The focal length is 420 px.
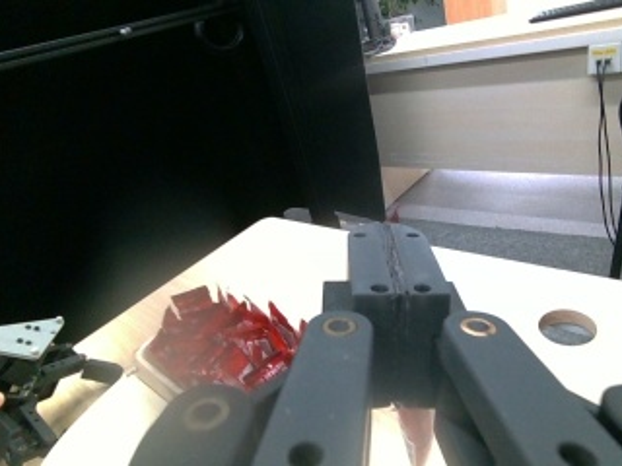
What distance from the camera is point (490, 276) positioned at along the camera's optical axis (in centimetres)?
48.0

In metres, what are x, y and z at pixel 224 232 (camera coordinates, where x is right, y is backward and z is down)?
(-0.329, -1.661, -0.004)

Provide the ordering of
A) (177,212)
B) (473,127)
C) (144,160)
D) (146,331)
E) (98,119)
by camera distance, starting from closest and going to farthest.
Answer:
(146,331), (98,119), (144,160), (177,212), (473,127)

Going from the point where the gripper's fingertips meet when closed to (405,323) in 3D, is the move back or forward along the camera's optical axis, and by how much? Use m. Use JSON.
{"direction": "back", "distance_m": 0.030}

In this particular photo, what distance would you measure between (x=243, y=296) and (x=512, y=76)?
1.321m

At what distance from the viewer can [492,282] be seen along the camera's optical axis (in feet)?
1.550

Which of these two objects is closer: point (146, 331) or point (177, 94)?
point (146, 331)

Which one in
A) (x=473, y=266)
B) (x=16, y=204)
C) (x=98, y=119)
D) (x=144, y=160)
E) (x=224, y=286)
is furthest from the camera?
(x=144, y=160)

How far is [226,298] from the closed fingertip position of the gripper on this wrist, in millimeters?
222

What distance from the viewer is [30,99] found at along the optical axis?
1.168m

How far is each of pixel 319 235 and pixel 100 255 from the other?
918 mm

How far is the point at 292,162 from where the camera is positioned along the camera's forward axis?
178.9 centimetres

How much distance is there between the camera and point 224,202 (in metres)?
1.655

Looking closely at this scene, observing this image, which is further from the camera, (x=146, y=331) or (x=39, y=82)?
(x=39, y=82)

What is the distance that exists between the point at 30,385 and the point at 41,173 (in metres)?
0.942

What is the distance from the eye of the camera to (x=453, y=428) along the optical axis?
7.0cm

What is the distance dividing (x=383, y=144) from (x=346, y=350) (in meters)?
1.994

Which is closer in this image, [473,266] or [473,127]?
[473,266]

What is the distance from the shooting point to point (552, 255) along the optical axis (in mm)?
1514

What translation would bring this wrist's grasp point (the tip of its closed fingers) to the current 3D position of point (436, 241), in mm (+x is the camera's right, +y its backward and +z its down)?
(538, -1719, 32)

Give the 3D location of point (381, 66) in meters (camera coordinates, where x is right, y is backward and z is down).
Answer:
(0.304, -1.775, -0.707)

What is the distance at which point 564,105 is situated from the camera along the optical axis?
135.7 centimetres

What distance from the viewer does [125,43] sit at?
52.43 inches

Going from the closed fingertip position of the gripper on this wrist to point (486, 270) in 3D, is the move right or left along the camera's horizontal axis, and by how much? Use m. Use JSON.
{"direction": "right", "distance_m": 0.193}

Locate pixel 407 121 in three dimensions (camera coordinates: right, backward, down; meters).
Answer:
(0.425, -1.828, -0.491)

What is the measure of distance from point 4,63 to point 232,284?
0.953 m

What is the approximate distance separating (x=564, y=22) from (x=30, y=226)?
68.36 inches
